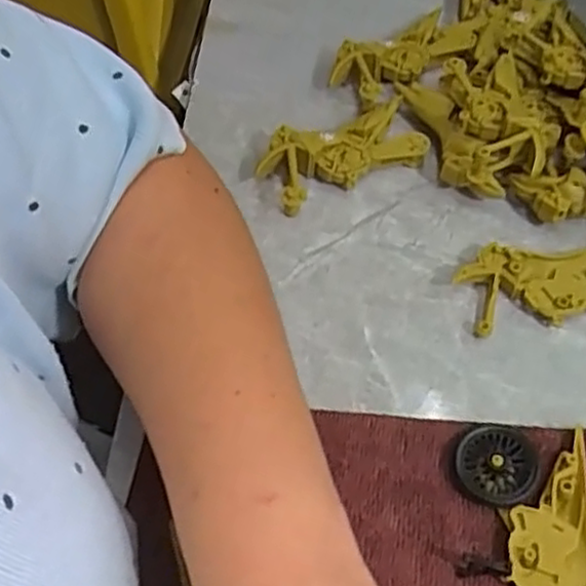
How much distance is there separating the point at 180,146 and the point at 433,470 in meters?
0.185

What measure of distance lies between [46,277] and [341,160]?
200 mm

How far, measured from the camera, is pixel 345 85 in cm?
52.0

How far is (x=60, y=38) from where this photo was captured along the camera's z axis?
1.002ft

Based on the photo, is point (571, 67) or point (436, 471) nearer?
point (436, 471)

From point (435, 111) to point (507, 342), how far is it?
164 mm

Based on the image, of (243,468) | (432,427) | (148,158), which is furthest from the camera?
(432,427)

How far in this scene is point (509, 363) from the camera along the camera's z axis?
387 millimetres

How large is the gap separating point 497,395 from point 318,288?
0.363 feet

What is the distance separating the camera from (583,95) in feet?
1.422

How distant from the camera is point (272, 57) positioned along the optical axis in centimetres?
56.0

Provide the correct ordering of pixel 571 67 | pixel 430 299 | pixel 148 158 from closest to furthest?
pixel 148 158 → pixel 430 299 → pixel 571 67

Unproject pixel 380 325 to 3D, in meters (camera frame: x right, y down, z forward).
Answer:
(0.046, 0.017, 0.406)

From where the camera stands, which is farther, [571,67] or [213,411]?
[571,67]

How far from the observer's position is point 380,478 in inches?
13.71

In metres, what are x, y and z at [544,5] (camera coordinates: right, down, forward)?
(0.178, -0.204, 0.530)

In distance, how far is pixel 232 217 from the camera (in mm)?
336

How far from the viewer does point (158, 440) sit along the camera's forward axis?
291 millimetres

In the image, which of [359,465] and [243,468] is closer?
[243,468]

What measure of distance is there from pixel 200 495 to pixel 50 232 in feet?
0.386

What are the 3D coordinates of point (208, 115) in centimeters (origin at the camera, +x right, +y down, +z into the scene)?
(-5.8, -12.3, 52.7)

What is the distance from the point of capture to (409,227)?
44.3 centimetres

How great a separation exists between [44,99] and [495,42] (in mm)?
325
